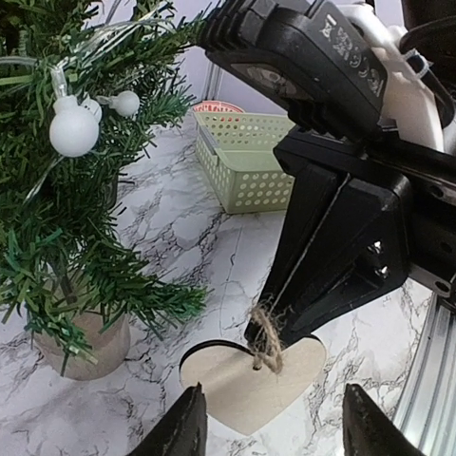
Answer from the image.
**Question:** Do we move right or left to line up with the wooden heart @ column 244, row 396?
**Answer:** Left

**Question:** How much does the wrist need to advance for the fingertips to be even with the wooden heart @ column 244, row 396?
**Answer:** 38 mm

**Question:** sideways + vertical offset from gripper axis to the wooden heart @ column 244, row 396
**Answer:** Left 15 mm, down 50 mm

